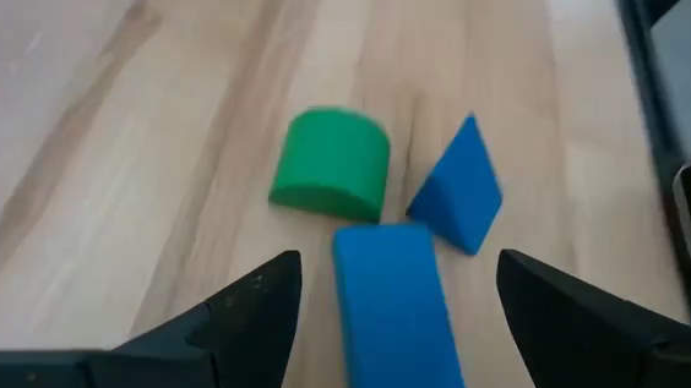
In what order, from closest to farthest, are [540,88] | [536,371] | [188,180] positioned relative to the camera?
[536,371], [188,180], [540,88]

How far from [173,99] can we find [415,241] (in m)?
0.101

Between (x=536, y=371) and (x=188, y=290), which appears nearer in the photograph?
(x=536, y=371)

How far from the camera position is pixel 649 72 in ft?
0.672

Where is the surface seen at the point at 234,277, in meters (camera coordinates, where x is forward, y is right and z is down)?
(0.121, -0.034, 0.025)

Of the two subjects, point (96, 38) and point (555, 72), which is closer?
point (96, 38)

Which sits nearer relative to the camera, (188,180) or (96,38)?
(188,180)

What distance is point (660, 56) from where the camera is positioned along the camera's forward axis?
0.698 ft

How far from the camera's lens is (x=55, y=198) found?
0.123 m

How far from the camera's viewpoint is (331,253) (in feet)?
0.425

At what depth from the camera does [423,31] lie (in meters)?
0.188

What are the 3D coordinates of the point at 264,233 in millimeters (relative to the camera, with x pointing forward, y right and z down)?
(129, -26, 13)

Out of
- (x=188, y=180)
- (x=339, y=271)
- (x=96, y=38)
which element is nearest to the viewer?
(x=339, y=271)

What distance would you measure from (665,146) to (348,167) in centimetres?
16.2

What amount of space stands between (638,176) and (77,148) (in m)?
0.220

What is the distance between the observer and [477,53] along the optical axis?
7.39 inches

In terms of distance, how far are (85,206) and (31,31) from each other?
0.078 m

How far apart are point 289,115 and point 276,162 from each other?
0.021 m

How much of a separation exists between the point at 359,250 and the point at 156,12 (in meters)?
0.131

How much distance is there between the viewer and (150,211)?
12.6 cm

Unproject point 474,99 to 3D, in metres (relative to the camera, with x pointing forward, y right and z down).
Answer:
(0.173, 0.057, -0.041)

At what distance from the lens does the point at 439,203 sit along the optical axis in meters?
0.129

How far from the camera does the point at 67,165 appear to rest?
0.129 meters
